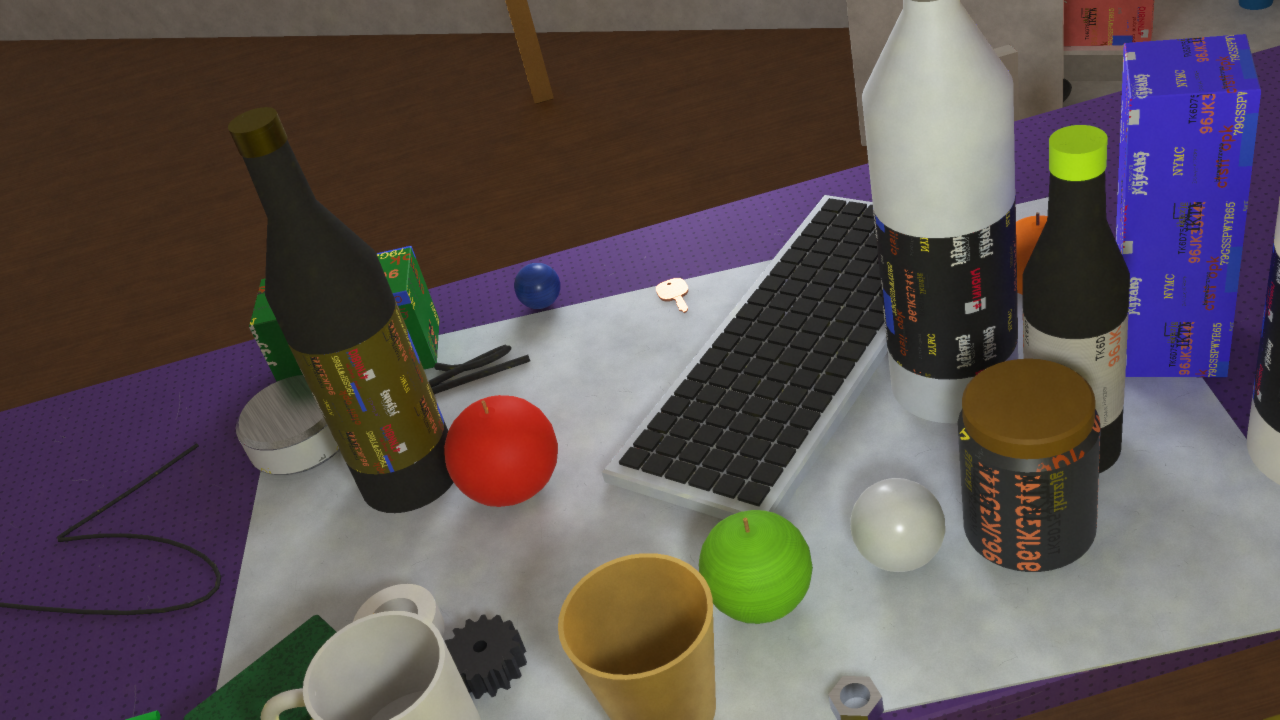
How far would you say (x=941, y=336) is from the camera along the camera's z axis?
81.5cm

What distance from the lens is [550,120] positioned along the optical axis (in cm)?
303.3

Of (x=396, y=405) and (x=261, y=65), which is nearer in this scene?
(x=396, y=405)

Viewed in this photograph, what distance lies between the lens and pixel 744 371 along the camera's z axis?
3.025 ft

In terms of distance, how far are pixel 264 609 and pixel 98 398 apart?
35.2 centimetres

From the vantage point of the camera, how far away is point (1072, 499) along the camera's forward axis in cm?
71.0

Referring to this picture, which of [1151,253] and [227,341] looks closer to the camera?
[1151,253]

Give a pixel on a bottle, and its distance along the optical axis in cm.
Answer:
[344, 330], 80.4 cm

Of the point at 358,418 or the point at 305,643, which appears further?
the point at 358,418

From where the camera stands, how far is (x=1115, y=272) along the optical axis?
71.4cm

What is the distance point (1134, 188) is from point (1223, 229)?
6.2 cm

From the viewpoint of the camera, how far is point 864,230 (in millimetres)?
1030

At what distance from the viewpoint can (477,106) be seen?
317.2 centimetres

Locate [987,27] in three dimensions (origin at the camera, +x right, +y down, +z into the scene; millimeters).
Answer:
(658, -629, 2379)

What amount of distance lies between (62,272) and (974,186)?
105.98 inches

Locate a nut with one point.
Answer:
(854, 690)

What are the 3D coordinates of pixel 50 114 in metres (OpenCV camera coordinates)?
(-1.738, -0.724, 3.704)

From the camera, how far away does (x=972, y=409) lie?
2.334ft

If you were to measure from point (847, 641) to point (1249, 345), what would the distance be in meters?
0.366
